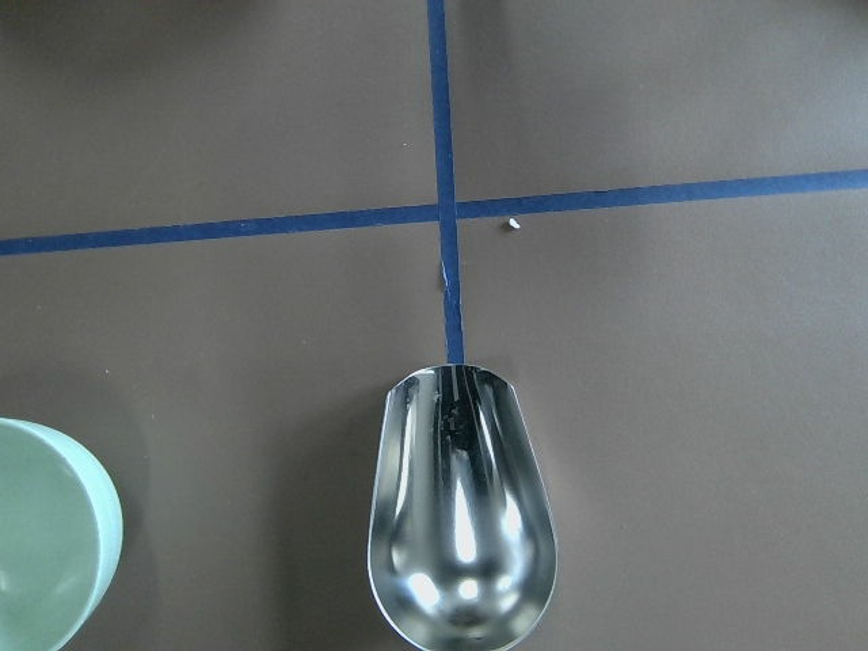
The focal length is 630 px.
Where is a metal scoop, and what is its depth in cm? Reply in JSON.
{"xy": [463, 549], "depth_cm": 33.2}
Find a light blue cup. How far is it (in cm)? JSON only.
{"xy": [61, 521], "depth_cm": 37.4}
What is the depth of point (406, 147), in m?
0.369
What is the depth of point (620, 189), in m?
0.357
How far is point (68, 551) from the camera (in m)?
0.374
